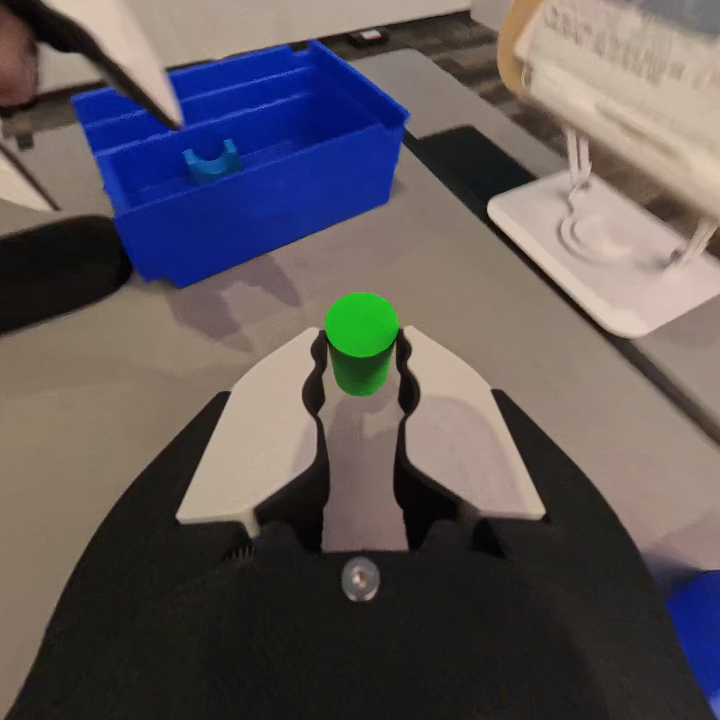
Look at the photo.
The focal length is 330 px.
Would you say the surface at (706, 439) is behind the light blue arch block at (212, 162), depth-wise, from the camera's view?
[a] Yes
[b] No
b

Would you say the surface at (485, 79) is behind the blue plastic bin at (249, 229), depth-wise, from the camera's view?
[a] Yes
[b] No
a

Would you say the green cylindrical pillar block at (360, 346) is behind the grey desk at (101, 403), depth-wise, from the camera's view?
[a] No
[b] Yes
a

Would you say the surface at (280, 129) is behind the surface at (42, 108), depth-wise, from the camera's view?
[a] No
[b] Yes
a

